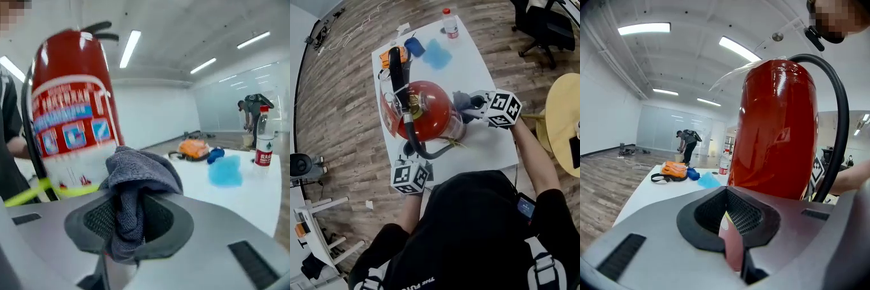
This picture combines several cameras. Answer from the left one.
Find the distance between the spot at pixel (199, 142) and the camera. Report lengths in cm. 50.0cm
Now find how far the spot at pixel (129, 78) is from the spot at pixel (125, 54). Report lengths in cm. 145.2cm
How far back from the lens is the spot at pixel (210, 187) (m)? 0.287m
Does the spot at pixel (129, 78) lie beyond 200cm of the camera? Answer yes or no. Yes
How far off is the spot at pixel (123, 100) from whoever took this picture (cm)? 340.0cm
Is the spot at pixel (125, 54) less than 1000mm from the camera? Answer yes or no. No
